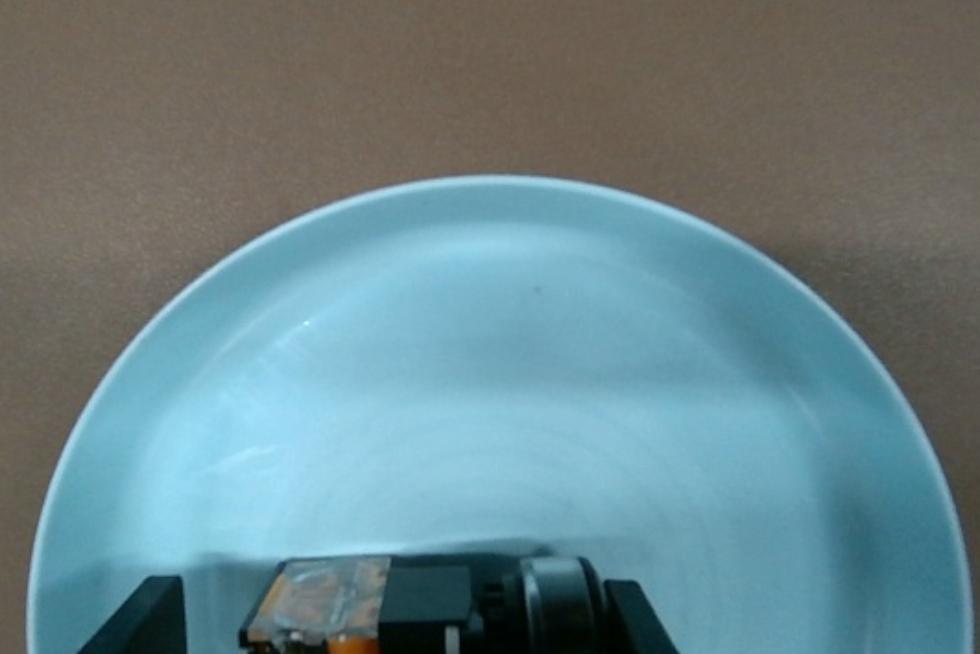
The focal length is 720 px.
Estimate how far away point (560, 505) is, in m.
0.151
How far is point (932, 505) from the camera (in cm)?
13.5
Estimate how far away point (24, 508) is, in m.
0.161
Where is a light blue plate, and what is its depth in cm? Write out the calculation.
Location: (495, 361)
Edge pixels: (47, 499), (928, 445)
Size in the image = √((928 − 47)² + (499 − 445)²) = 883 px
Actual size ≈ 16.9 cm
Distance = focal length × actual size / size in the image = 720 × 16.9 / 883 = 13.8 cm
